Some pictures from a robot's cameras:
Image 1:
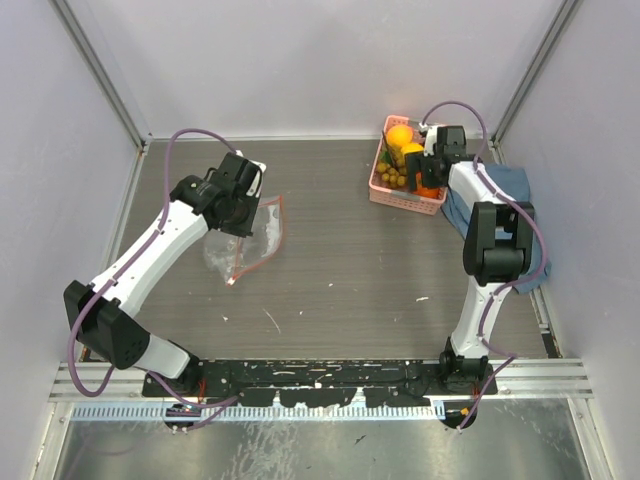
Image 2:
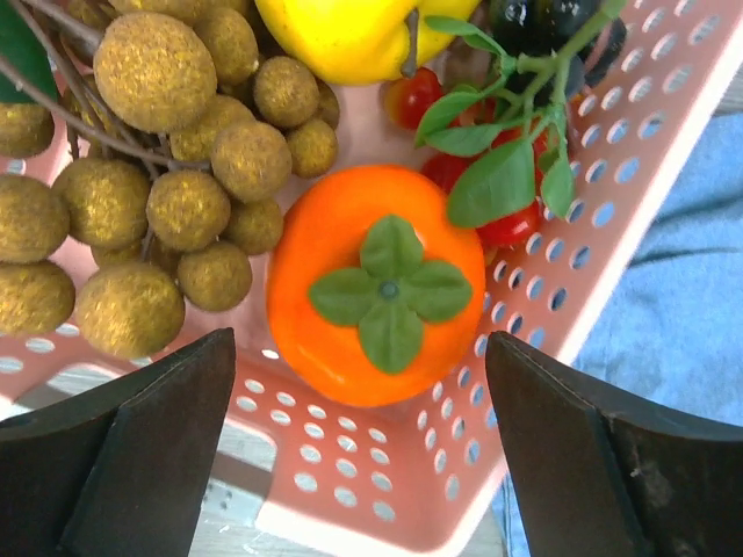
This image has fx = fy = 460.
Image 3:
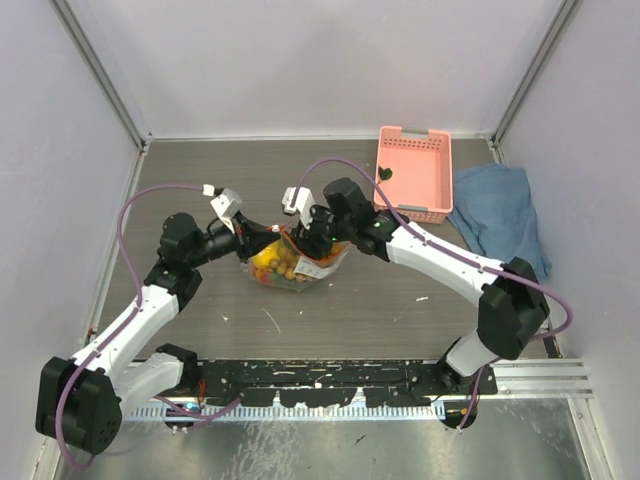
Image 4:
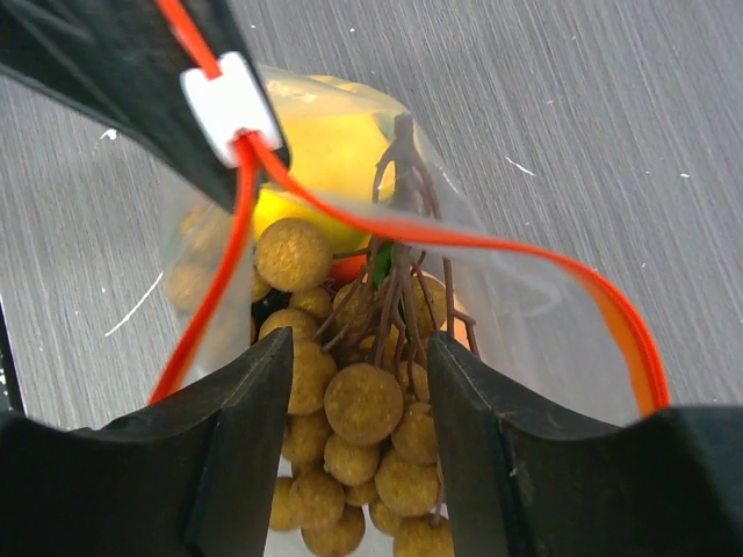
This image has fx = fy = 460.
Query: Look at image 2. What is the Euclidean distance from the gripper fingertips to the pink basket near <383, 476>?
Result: 6.1 centimeters.
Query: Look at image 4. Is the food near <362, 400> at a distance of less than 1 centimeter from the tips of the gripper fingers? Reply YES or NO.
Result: NO.
